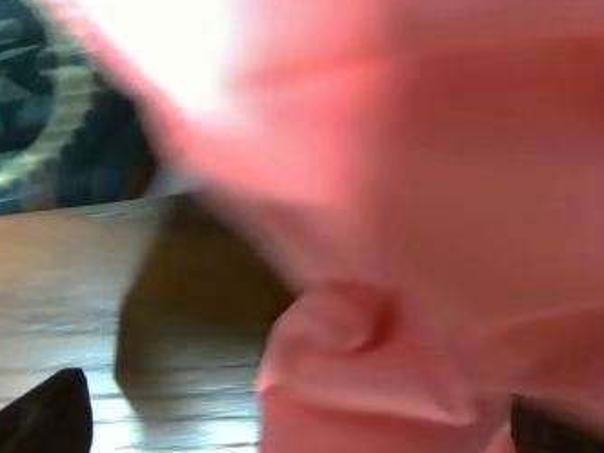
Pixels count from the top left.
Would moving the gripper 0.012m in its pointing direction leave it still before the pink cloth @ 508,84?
yes

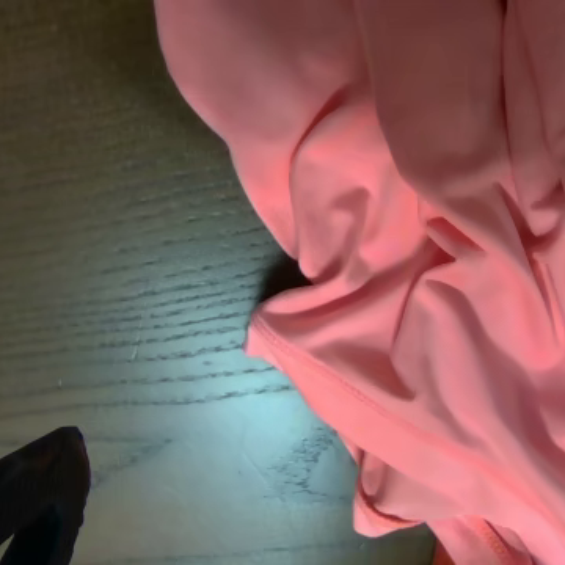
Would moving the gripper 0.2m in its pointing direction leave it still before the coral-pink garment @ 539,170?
no

